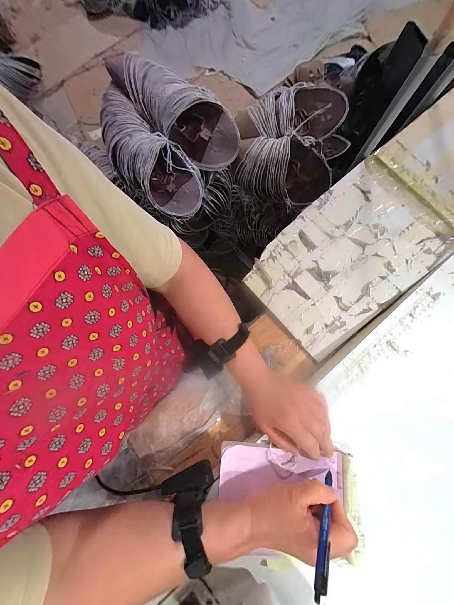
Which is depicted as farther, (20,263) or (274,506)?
(274,506)

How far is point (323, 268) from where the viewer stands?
401 mm

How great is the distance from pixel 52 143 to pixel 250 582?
1.767 feet

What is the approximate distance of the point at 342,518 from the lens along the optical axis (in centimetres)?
26.0

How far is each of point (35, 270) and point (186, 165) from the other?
0.67m

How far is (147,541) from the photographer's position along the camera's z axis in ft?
0.82

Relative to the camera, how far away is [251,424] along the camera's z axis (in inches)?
14.84

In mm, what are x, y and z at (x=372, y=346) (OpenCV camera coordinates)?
(238, 71, 356)

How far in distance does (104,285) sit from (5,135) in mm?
108

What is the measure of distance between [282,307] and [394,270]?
8.14 inches

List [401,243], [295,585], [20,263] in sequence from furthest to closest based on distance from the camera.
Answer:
[401,243]
[295,585]
[20,263]

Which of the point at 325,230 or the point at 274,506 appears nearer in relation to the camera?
the point at 274,506

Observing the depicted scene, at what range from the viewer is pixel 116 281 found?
0.696 feet

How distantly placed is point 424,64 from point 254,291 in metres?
0.38

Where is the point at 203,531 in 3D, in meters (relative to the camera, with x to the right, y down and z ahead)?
(-0.029, 0.277, 0.263)

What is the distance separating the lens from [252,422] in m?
0.38

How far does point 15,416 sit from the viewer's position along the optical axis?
15.5cm

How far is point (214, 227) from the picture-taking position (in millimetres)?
923

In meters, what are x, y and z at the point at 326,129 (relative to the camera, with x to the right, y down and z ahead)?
(0.347, -0.605, 0.759)

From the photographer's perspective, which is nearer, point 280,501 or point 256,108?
point 280,501

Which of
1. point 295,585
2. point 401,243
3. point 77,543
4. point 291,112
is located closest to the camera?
point 77,543

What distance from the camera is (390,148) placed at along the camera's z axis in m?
0.40

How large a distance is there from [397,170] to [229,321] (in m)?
0.42
